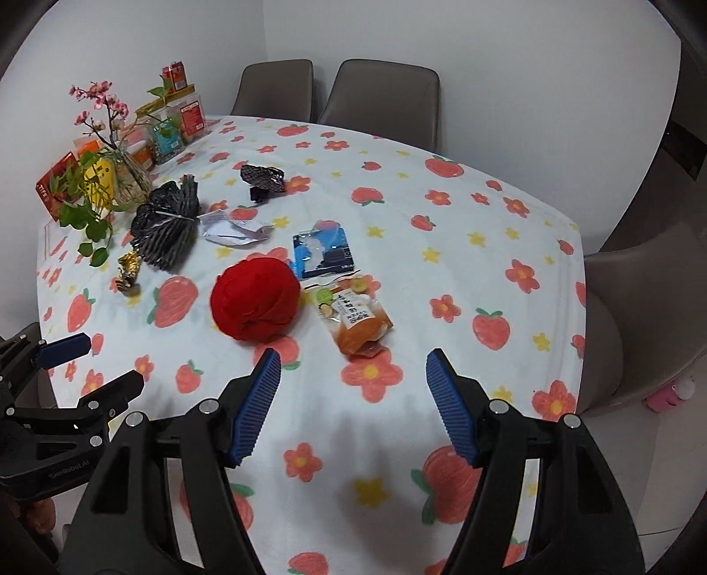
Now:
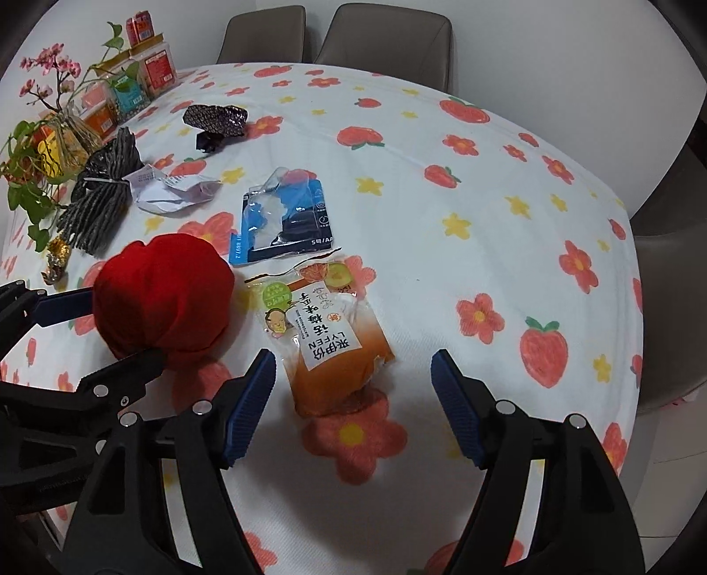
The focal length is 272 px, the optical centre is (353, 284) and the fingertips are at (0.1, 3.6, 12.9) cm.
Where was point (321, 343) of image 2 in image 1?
[353, 315]
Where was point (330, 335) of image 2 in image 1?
[358, 312]
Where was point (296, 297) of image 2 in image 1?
[336, 297]
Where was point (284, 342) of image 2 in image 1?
[330, 321]
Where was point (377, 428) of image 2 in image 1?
[385, 368]
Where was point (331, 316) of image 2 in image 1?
[358, 304]
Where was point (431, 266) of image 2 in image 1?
[414, 279]
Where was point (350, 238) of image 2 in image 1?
[365, 264]
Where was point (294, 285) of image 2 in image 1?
[334, 290]
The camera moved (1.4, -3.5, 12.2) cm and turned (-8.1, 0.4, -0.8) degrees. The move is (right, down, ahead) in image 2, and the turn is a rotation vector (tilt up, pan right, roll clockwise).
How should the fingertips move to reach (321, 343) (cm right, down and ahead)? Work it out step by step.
In image 1: (353, 315)
Lens distortion: small
With the camera's turn undone = (353, 315) rotated by (8.1, -0.4, 0.8) degrees = (351, 276)
Disparity in y = 276 - 343 = -67 px
Pixels from centre = 276 - 284 = -8 px
Depth = (focal length · move down - pixels from centre · move ahead) / disparity = (272 · (-3.5) - (-8) · 12.2) / (-67) = (-952 - (-97.6)) / (-67) = -854.4 / (-67) = 12.8 cm
Right of the camera = (x - centre x) · depth / focal length = (321 - 353) · 12.8 / 272 = -1.5 cm
Down from the camera = (y - centre y) · depth / focal length = (343 - 284) · 12.8 / 272 = 2.8 cm
From the fingertips = (right, down, depth) - fingertips = (-1.5, 2.8, 12.8) - (0.1, 3.6, 12.9) = (-1.6, -0.8, -0.1) cm
Between the fingers? yes
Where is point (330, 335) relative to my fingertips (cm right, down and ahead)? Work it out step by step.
In image 1: (358, 312)
Lens distortion: small
With the camera's turn undone = (358, 312) rotated by (8.1, -0.4, 0.8) degrees = (356, 273)
Disparity in y = 273 - 335 = -62 px
Pixels from centre = 273 - 284 = -11 px
Depth = (focal length · move down - pixels from centre · move ahead) / disparity = (272 · (-3.5) - (-11) · 12.2) / (-62) = (-952 - (-134.2)) / (-62) = -817.8 / (-62) = 13.2 cm
Right of the camera = (x - centre x) · depth / focal length = (330 - 353) · 13.2 / 272 = -1.1 cm
Down from the camera = (y - centre y) · depth / focal length = (335 - 284) · 13.2 / 272 = 2.5 cm
From the fingertips = (right, down, depth) - fingertips = (-1.1, 2.5, 13.2) - (0.1, 3.6, 12.9) = (-1.2, -1.1, 0.3) cm
Between the fingers? maybe
